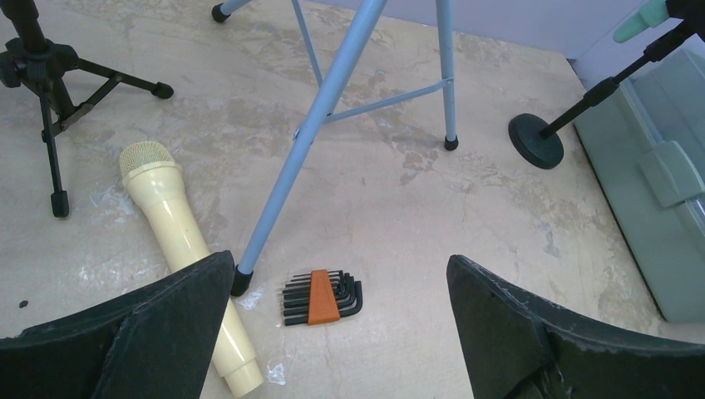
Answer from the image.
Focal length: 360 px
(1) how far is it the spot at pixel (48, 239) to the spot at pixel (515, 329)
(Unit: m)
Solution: 0.36 m.
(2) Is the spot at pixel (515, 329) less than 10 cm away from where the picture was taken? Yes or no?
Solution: Yes.
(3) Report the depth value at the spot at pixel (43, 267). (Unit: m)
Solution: 0.28 m.
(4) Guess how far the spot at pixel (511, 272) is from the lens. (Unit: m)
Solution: 0.47 m.
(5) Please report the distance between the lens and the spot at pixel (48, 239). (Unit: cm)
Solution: 29 cm.
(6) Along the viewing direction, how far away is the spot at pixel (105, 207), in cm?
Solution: 32 cm.
